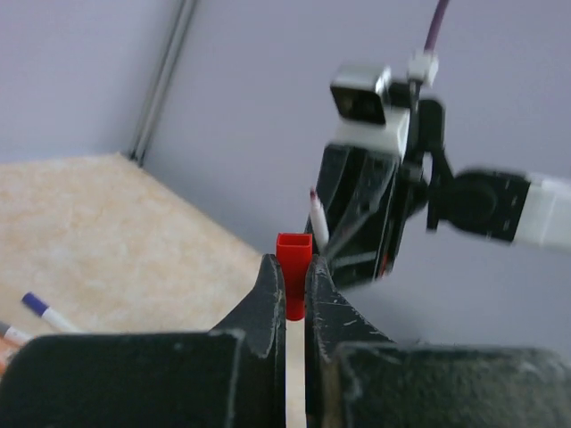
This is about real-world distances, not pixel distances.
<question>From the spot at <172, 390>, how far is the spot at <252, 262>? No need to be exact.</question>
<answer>~68 centimeters.</answer>
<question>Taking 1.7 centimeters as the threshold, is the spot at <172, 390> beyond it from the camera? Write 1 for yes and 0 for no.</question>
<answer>1</answer>
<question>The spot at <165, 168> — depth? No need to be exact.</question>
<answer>~89 centimeters.</answer>
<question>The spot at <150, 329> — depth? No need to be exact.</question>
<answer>~48 centimeters.</answer>
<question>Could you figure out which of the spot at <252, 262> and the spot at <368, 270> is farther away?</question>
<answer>The spot at <252, 262>.</answer>
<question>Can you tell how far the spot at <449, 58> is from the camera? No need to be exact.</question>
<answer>~61 centimeters.</answer>
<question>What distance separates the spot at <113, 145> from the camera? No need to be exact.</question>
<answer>~84 centimeters.</answer>
